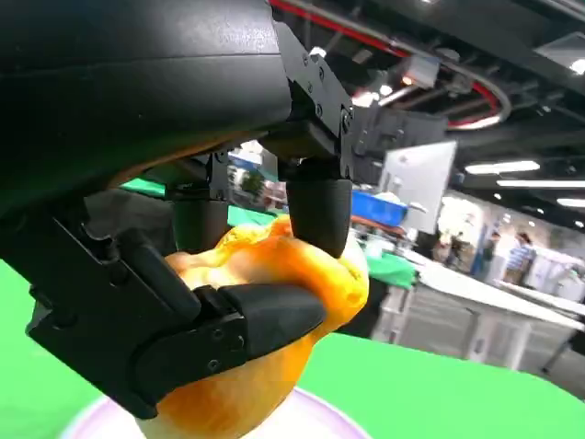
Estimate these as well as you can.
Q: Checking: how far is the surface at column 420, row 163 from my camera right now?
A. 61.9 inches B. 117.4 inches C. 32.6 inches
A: A.
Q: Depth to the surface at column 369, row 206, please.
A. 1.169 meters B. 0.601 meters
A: A.
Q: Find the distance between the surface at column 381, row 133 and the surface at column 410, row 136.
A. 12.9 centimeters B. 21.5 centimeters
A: B.
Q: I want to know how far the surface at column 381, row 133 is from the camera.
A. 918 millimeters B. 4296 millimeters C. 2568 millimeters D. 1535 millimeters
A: C.
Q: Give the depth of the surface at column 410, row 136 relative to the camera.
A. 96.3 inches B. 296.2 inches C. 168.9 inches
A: A.
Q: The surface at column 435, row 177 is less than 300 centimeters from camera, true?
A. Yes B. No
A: A.
